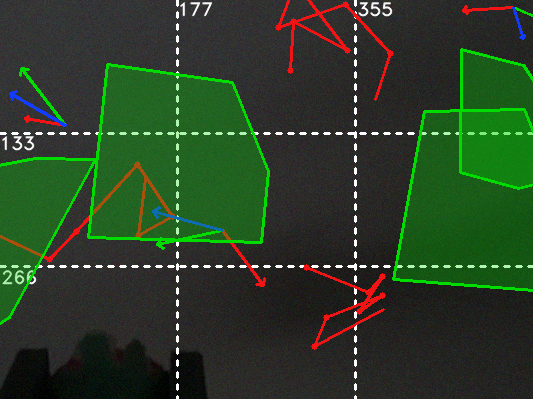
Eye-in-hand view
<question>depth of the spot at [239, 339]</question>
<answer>It's 255 mm away.</answer>
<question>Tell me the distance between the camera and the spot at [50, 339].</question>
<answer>Close to 266 mm.</answer>
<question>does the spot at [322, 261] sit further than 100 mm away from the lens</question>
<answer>yes</answer>
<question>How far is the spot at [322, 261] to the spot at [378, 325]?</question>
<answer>It's about 29 mm.</answer>
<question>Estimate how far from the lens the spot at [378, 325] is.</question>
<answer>I'd say 247 mm.</answer>
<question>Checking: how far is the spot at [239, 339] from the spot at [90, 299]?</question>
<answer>About 58 mm.</answer>
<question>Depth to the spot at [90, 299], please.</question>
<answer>The camera is 260 mm from the spot at [90, 299].</answer>
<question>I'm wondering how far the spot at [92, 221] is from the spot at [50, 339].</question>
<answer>Estimated: 53 mm.</answer>
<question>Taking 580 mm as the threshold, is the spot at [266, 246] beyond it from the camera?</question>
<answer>no</answer>
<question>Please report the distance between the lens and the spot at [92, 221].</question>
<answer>Close to 251 mm.</answer>
